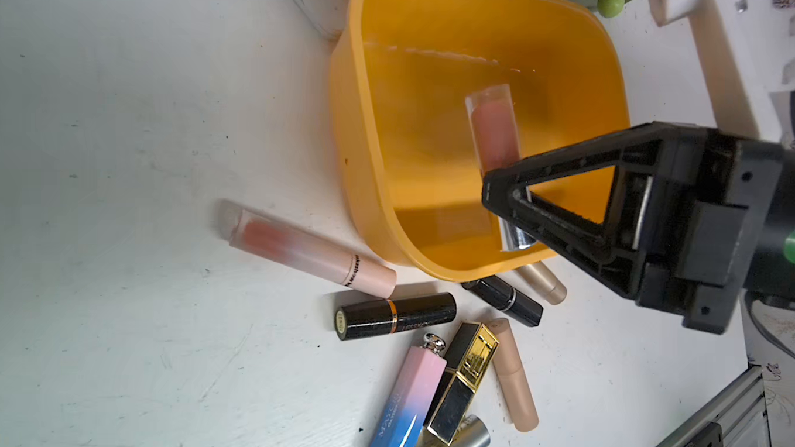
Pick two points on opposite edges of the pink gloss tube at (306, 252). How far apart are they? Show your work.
Physical size ~ 9.0 cm
Edges: (235, 226), (395, 284)
Size in pixels = sqrt((395 - 235)**2 + (284 - 226)**2) = 170 px
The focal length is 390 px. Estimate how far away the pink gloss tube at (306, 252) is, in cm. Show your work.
Depth = focal length * physical size / size in pixels = 390 * 9.0 / 170 = 20.6 cm
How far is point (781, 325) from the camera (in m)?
0.652
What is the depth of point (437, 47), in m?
0.282
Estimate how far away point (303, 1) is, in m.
0.226
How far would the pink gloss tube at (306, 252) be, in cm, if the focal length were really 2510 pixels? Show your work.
Depth = focal length * physical size / size in pixels = 2510 * 9.0 / 170 = 132.9 cm
